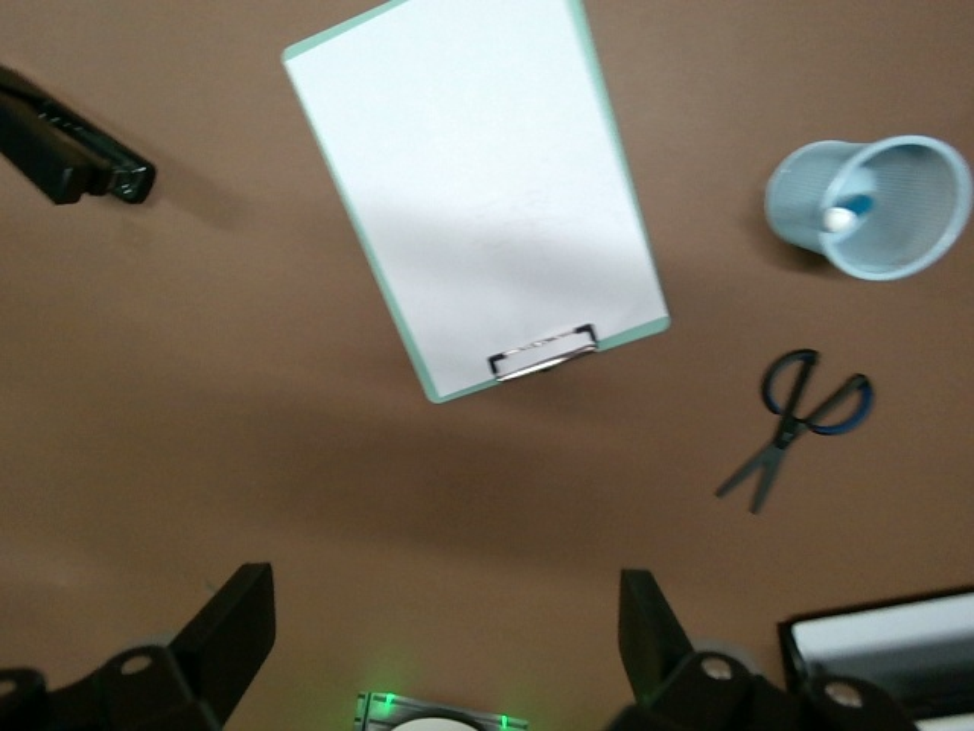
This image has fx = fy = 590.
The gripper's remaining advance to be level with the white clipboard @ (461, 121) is 319 mm.
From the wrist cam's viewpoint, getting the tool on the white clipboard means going up.
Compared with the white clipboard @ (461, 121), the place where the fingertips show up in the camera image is lower.
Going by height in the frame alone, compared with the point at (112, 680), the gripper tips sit higher.
